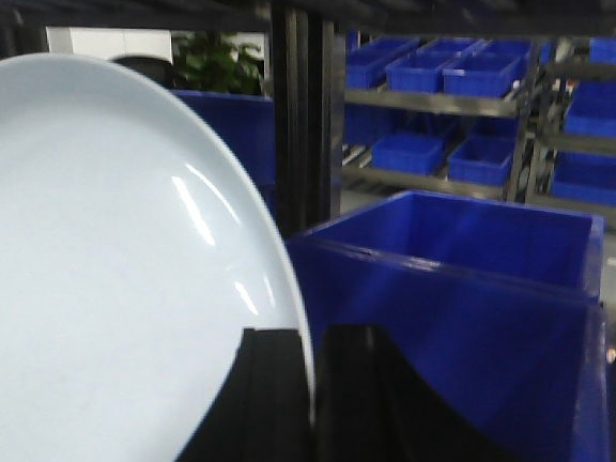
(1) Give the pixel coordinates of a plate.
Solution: (95, 280)
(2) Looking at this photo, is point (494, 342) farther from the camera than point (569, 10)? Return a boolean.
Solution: False
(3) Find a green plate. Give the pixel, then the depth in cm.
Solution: Not in the image.
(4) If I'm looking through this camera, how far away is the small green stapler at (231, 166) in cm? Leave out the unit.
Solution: No small green stapler in this image.
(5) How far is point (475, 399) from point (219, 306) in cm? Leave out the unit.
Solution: 45.3
